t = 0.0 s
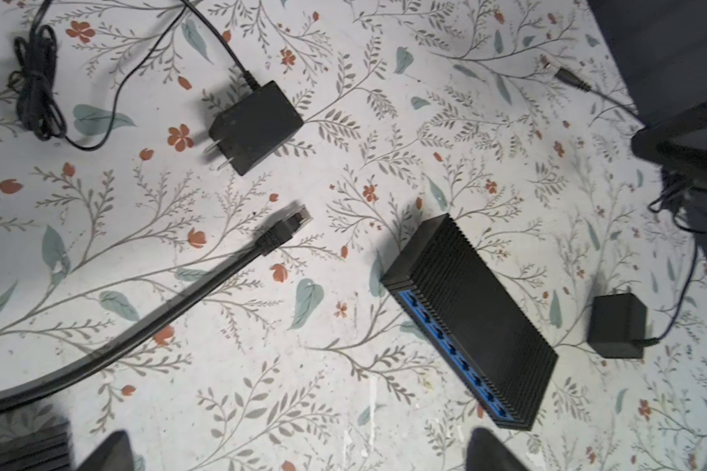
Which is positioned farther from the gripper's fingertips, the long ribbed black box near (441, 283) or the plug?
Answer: long ribbed black box
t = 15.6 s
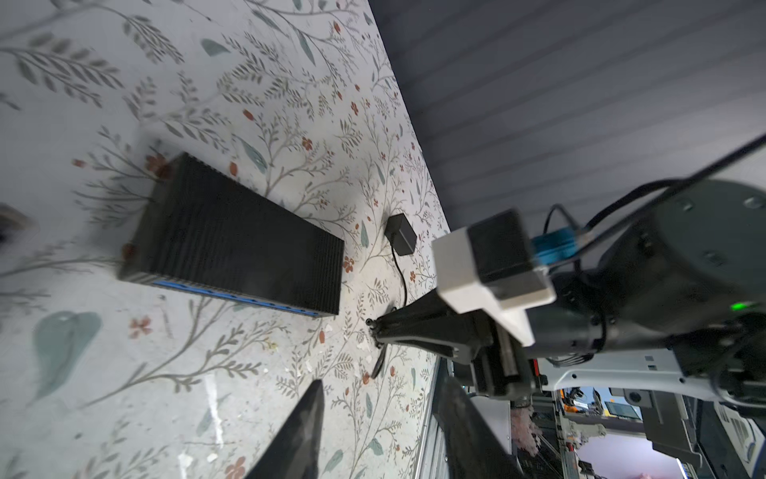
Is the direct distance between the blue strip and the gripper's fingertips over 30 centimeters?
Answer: no
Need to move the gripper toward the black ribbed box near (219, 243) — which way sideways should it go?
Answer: left
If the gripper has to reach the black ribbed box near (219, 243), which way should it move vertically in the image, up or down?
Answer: up
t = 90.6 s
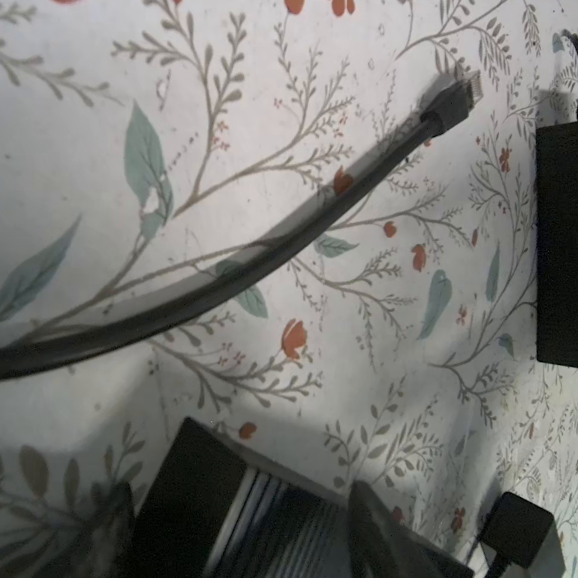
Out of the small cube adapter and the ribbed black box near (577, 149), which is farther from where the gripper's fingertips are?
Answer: ribbed black box
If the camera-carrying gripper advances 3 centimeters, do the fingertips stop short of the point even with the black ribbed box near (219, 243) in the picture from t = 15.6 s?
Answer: yes
